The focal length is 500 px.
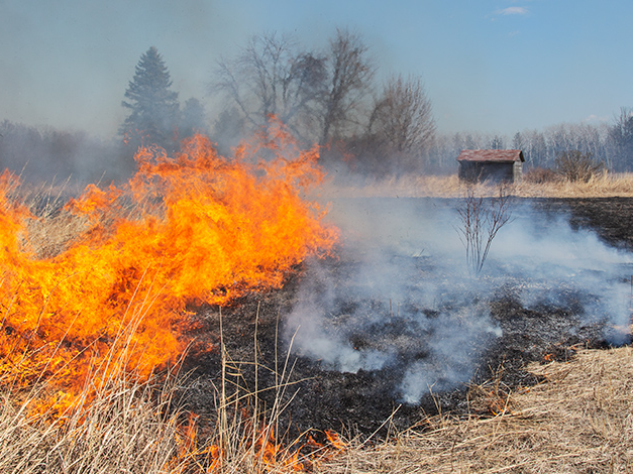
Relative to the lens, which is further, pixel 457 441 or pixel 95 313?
pixel 95 313

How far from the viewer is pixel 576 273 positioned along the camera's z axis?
718cm

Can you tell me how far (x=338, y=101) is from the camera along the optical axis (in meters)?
25.9

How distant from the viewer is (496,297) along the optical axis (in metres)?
6.14

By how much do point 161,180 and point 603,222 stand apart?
1075 centimetres

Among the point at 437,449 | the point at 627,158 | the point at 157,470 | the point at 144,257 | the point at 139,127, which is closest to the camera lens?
the point at 157,470

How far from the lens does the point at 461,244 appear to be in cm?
926

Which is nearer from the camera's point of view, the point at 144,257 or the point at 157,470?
the point at 157,470

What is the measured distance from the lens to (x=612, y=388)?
366cm

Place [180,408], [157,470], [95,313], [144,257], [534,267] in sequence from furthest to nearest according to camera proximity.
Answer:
[534,267]
[144,257]
[95,313]
[180,408]
[157,470]

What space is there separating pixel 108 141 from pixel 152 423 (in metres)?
17.0

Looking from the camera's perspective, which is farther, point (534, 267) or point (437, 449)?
point (534, 267)

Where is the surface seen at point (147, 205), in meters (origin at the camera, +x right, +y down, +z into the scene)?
(-2.91, -0.58, 9.06)

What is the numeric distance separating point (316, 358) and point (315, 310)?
4.11 ft

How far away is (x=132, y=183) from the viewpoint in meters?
8.05

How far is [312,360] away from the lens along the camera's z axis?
15.2ft

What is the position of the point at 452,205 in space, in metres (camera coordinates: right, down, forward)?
(4.55, -1.07, 16.41)

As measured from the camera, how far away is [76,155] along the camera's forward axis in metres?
17.9

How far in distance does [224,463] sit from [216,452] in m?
0.33

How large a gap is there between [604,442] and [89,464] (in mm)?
2826

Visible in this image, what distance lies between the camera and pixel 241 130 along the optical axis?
17596 mm

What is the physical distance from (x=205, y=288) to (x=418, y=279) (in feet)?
9.28

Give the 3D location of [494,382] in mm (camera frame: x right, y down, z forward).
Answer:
(1427, 1163, 4017)
